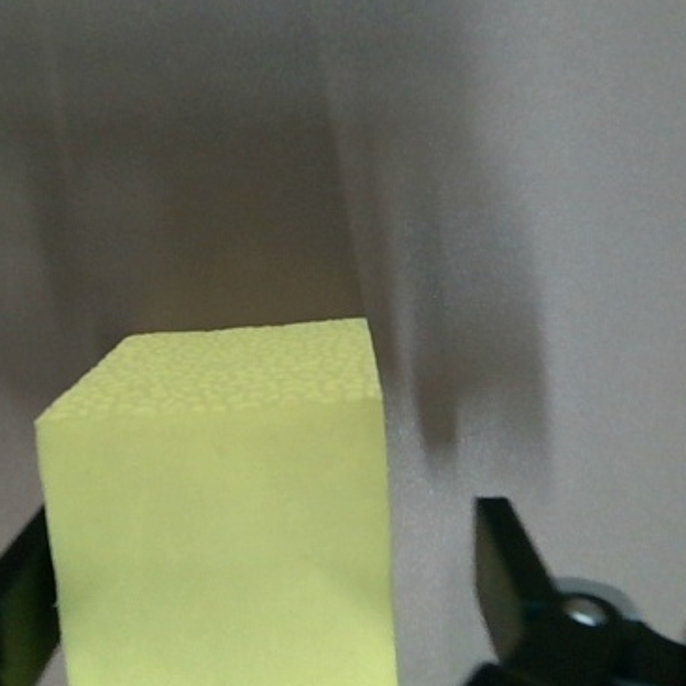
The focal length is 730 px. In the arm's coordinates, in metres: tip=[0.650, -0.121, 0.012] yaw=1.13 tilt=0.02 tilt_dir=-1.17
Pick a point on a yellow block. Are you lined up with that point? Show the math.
Yellow block: at (220, 518)
Going straight down, the gripper lands at: (278, 514)
Offset right in the picture ≈ -0.006 m
Offset up in the picture ≈ 0.024 m
Picture right, in the arm's axes = (cos(yaw), sin(yaw)) = (cos(1.13), sin(1.13)) = (0.427, 0.904)
Picture up, in the arm's axes = (-sin(yaw), cos(yaw)) = (-0.904, 0.427)
Move = offset right × picture right + offset up × picture up = -0.006 × (0.427, 0.904) + 0.024 × (-0.904, 0.427) = (-0.024, 0.005) m
Goal = tip + move = (0.650, -0.121) + (-0.024, 0.005) = (0.626, -0.116) m
Distance to move = √((-0.024)² + 0.005²) = 0.025 m
Lined up (within 0.02 m)? 0.025 ≥ 0.02, so no
